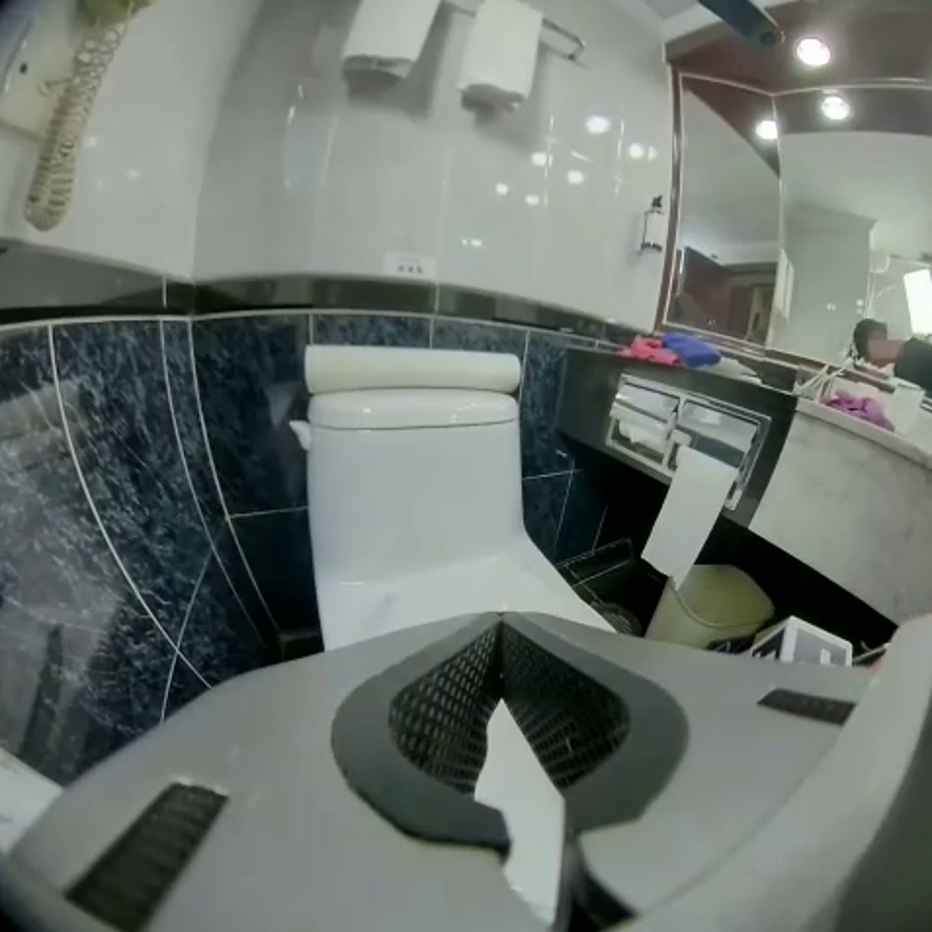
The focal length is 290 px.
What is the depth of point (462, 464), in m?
0.48
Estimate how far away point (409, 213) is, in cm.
44.0
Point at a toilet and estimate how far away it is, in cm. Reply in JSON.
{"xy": [413, 469], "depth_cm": 44.2}
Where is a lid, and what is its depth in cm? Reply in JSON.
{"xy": [374, 407], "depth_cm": 40.2}
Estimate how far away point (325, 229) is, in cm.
38.9
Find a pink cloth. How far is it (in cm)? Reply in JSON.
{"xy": [647, 348], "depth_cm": 69.0}
